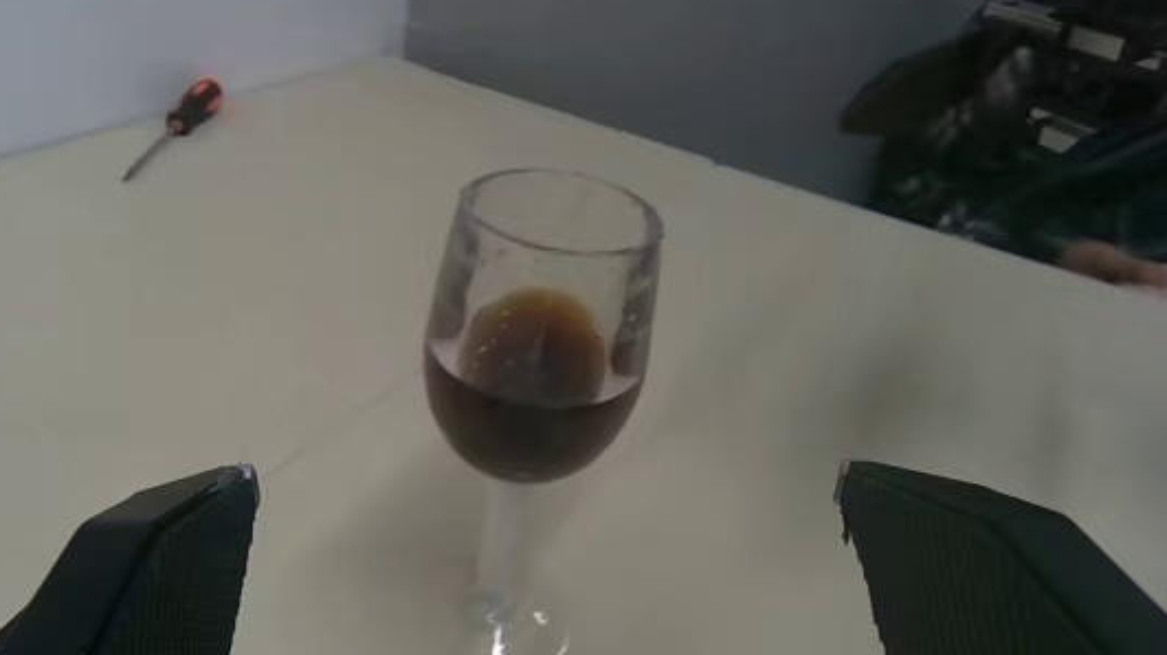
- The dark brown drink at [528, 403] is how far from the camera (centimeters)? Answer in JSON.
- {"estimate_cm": 25.2}
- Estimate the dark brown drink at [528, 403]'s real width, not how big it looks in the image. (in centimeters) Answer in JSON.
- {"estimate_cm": 5.8}
